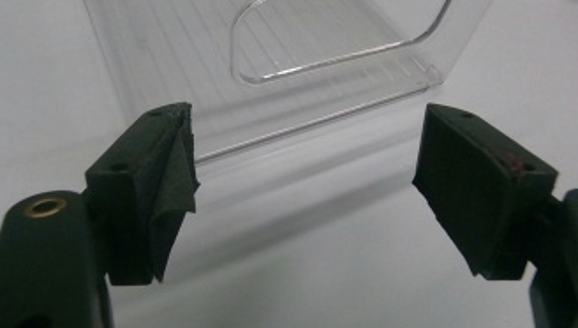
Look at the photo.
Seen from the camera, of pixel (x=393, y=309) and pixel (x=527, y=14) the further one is pixel (x=527, y=14).
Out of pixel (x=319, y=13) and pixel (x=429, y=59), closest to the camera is pixel (x=429, y=59).
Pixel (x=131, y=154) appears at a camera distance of 7.8 cm.
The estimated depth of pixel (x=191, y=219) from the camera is 14.0 cm.
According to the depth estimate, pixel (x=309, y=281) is 13.3 cm from the camera.
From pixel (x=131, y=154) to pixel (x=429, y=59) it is 15.8 cm.
